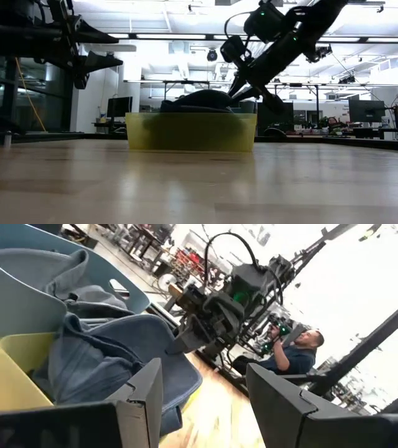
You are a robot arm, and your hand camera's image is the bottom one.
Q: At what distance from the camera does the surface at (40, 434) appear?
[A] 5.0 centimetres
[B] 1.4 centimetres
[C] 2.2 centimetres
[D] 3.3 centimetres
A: D
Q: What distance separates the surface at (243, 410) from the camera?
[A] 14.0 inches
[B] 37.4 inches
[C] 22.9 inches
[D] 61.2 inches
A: C
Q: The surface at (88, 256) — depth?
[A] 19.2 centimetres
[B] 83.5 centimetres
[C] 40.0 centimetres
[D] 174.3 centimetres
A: C
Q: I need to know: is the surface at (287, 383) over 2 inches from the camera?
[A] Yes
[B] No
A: A
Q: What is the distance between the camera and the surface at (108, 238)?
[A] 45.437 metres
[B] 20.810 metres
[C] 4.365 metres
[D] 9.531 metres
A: C
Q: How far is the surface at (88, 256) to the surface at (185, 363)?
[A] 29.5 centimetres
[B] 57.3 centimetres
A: A
